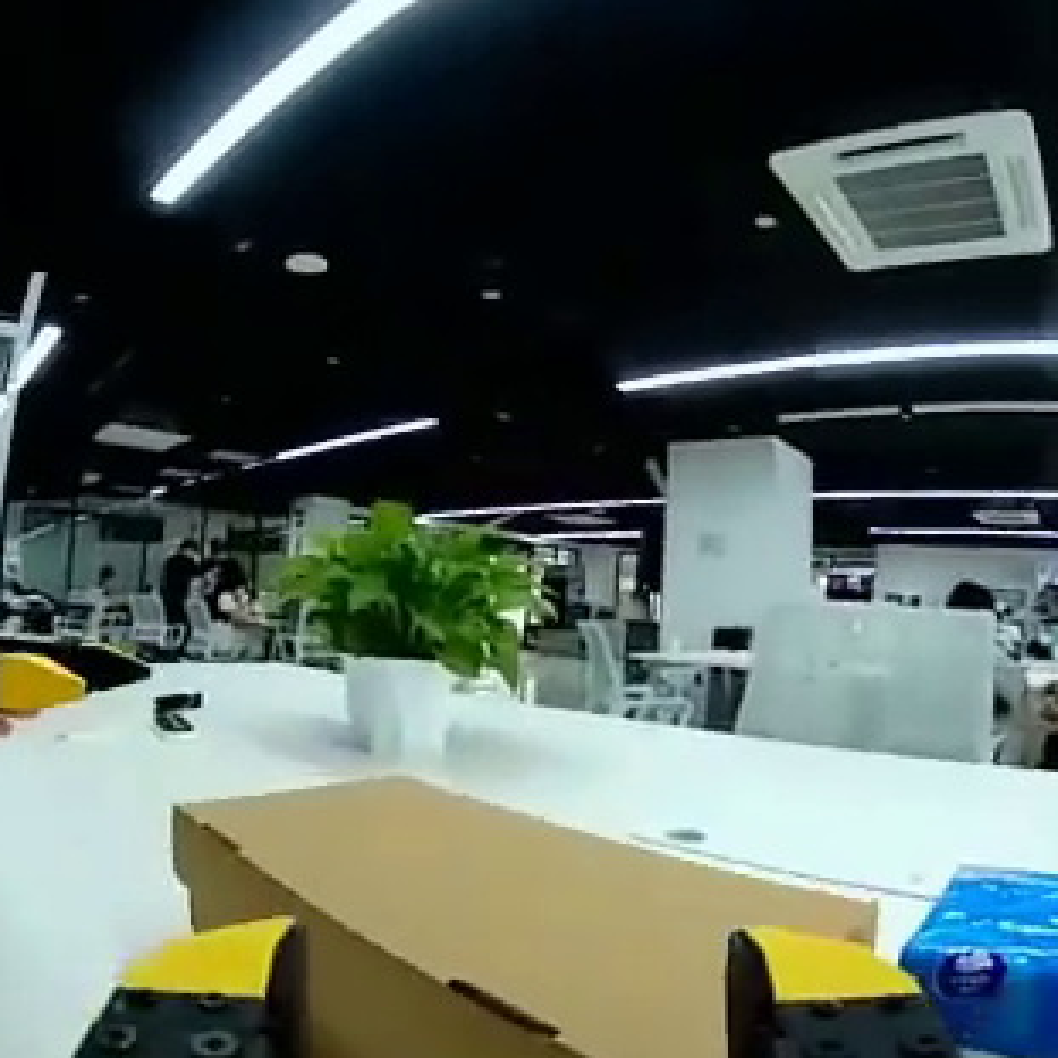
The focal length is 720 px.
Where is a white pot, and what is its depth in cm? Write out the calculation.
Position in the image: (392, 699)
Opposite edges: (348, 709), (450, 709)
Apparent span = 450 - 348 = 102 px
Real span ≈ 13.9 cm
Distance from the camera = focal length × real span / apparent span = 720 × 13.9 / 102 = 98.1 cm
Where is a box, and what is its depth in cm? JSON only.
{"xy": [515, 991], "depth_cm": 18.6}
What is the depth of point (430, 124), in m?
2.231
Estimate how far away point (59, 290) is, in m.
3.218
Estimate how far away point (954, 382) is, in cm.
390.7
